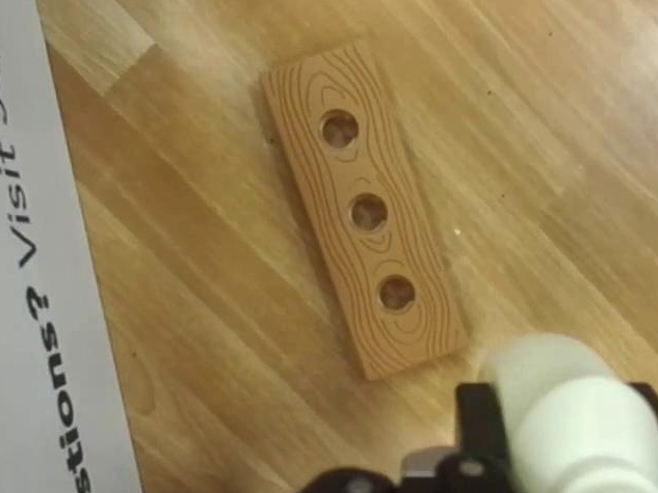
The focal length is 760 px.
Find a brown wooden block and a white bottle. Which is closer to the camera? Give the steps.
Brown wooden block: at (325, 91), depth: about 26.3 cm
White bottle: at (580, 420), depth: about 13.5 cm
Depths: 13.5 < 26.3
Answer: white bottle
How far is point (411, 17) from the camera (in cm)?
27.0
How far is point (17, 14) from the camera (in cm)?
24.5
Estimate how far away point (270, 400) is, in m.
0.28
